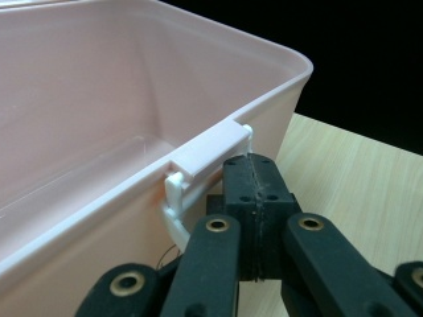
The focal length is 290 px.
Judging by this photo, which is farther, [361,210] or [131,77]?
[131,77]

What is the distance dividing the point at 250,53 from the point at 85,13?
0.132m

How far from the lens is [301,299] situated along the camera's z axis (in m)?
0.064

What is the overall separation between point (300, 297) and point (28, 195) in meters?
0.233

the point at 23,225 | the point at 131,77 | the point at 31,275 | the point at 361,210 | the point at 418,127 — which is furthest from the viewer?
the point at 418,127

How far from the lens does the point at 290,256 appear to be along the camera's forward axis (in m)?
0.068

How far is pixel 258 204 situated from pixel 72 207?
7.72 inches

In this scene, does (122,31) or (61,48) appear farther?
(122,31)

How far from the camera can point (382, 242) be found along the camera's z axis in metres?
0.219

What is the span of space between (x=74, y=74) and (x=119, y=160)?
0.083 meters

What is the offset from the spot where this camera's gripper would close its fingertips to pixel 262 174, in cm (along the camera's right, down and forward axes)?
(0.2, -0.2, -2.1)

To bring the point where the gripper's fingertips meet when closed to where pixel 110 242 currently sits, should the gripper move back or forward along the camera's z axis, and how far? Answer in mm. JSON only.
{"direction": "back", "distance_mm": 25}

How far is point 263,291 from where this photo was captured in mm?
186

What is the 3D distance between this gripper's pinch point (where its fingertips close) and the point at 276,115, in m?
0.070

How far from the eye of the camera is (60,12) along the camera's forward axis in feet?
0.692

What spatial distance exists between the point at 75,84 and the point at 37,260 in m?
0.203

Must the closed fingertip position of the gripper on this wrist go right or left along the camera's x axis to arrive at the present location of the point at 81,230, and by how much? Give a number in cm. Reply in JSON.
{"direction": "left", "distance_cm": 4.8}

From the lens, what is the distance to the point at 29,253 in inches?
2.65

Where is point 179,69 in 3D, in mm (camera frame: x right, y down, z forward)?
(-28, -79, 254)

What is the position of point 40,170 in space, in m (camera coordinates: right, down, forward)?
(-0.139, 0.010, 0.238)

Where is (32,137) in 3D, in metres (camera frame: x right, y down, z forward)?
(-0.140, -0.016, 0.229)

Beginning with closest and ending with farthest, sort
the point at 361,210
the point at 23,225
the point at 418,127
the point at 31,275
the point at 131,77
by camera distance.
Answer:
the point at 31,275 → the point at 23,225 → the point at 361,210 → the point at 131,77 → the point at 418,127

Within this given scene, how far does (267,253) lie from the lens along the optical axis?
0.077 metres

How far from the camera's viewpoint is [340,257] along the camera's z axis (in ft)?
0.181

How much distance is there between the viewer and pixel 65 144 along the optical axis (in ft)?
0.821

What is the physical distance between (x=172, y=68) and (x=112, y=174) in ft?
0.360

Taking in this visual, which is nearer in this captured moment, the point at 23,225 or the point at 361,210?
the point at 23,225
